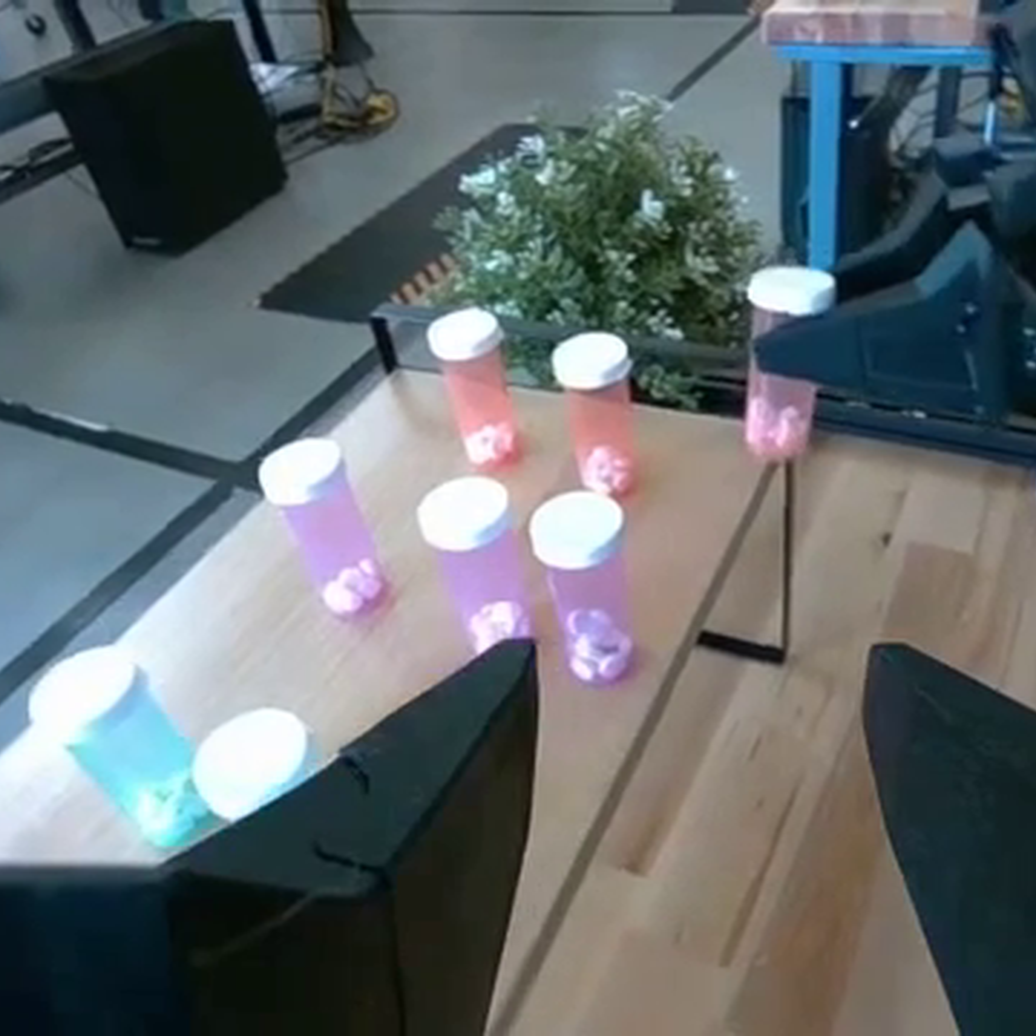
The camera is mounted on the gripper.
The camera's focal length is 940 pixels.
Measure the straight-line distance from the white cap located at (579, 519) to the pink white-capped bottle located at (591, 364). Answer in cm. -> Estimated: 8.5 cm.
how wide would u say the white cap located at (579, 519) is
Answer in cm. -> My estimate is 2.6 cm.
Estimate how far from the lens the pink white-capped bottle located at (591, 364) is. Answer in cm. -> Roughly 33.3 cm from the viewpoint.
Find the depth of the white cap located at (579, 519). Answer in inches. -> Close to 10.6 in.
